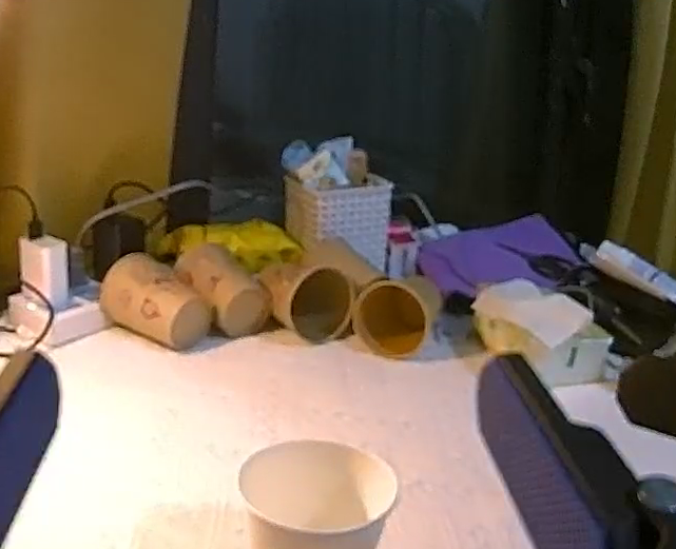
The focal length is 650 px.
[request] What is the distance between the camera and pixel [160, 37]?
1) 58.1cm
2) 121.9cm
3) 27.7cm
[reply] 1
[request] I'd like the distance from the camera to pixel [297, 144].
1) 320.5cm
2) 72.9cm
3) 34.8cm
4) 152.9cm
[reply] 2
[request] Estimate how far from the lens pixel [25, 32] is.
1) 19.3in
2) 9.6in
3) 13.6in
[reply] 1
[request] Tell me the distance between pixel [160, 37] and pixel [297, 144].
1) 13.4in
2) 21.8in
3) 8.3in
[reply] 3
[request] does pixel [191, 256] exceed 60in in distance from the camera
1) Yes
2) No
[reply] 2
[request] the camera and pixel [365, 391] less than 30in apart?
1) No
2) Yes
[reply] 2
